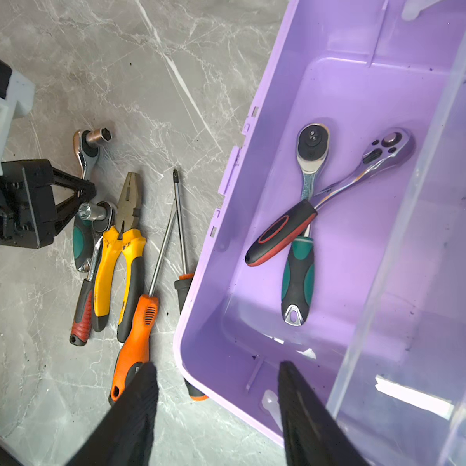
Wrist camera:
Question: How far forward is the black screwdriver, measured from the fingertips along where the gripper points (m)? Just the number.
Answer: 0.131

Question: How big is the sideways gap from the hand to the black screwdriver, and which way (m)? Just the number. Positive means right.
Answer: -0.031

